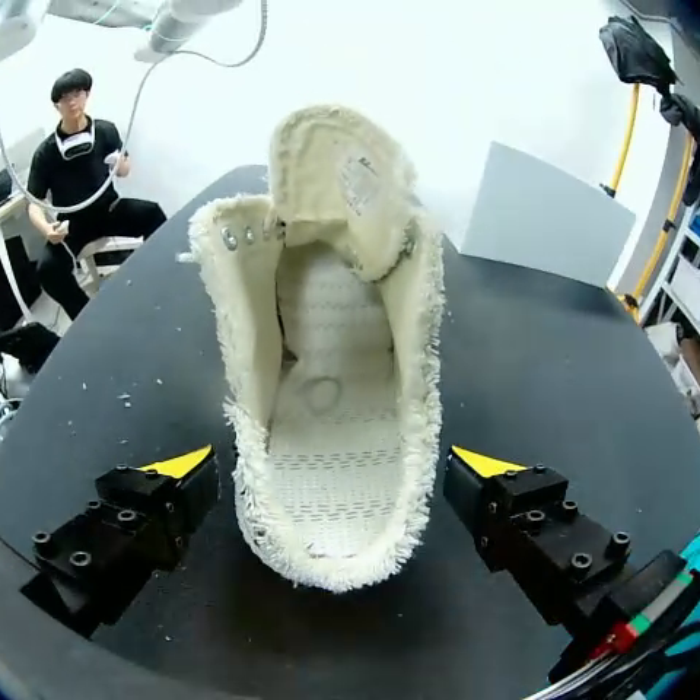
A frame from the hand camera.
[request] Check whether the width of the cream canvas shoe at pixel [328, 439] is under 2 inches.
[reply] No
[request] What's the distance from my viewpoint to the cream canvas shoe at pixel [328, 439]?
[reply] I'd estimate 14.1 centimeters.
